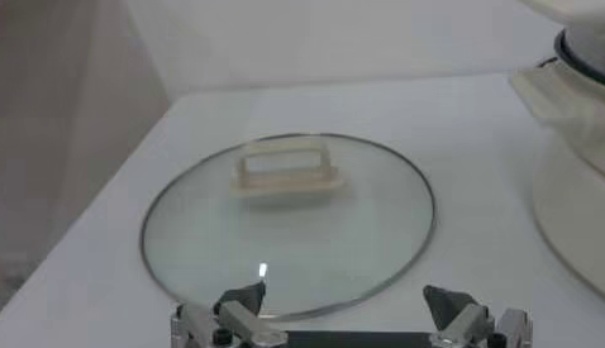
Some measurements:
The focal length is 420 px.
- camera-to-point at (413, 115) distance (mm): 544
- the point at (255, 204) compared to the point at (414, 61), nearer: point at (255, 204)
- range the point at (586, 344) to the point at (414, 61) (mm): 490
